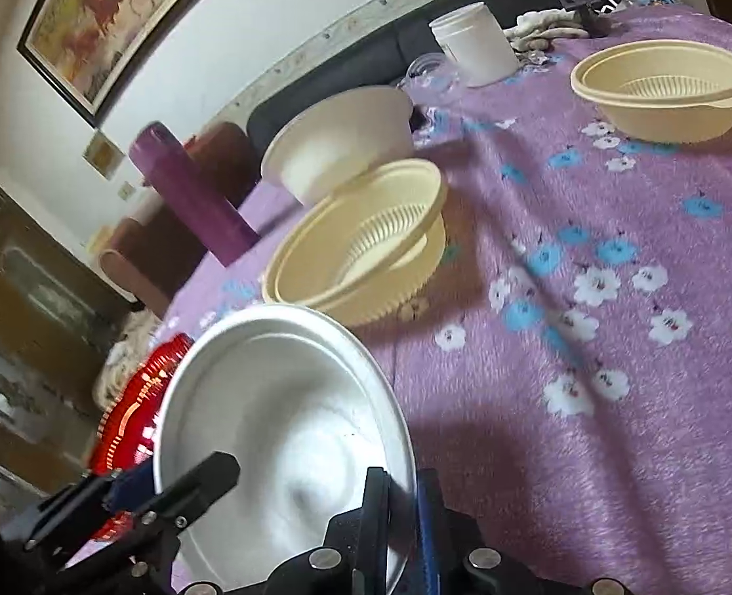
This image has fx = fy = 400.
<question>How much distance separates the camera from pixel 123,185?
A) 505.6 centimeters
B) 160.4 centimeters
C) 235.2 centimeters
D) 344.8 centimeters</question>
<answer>C</answer>
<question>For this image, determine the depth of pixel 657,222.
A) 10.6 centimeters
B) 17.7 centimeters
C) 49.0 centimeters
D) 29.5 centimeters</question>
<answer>B</answer>
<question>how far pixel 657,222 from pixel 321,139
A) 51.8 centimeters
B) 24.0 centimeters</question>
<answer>B</answer>
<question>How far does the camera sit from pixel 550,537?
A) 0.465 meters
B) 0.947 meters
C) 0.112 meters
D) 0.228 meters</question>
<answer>C</answer>
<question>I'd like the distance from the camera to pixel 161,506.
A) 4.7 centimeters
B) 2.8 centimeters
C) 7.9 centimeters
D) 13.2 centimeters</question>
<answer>D</answer>
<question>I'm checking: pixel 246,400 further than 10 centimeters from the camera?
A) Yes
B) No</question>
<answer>A</answer>
